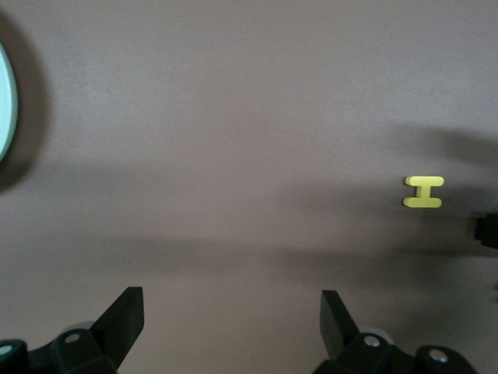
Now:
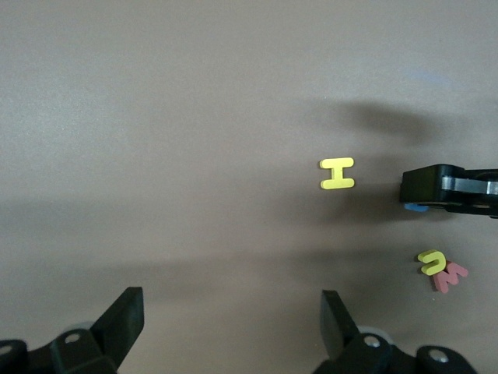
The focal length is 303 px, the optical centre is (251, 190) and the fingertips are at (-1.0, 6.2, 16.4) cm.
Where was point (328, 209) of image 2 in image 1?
[408, 227]
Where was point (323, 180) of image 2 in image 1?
[406, 197]
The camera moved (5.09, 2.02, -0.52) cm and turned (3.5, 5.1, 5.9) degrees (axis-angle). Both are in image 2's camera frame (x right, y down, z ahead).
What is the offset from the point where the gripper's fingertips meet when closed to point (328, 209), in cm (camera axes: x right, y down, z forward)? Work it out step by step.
In image 1: (408, 227)
Lens distortion: small
Without the rotation = (408, 227) rotated by (-3.5, -5.1, -5.9) degrees = (380, 230)
Parallax in x = 380 - 328 = 52 px
Pixels from centre = 380 - 251 = 129 px
Depth = (focal length * move right - pixels from centre * move ahead) / parallax = (303 * 5.09 - 129 * (-0.52)) / 52 = (1542.27 - (-67.08)) / 52 = 1609.35 / 52 = 30.9 cm
Right of the camera = (x - centre x) * depth / focal length = (328 - 251) * 30.9 / 303 = 7.9 cm
Down from the camera = (y - centre y) * depth / focal length = (209 - 190) * 30.9 / 303 = 1.9 cm
Offset = (right, down, depth) - fingertips = (7.9, 1.9, 30.9) - (-1.0, 6.2, 16.4) = (8.9, -4.3, 14.5) cm
Between the fingers? no
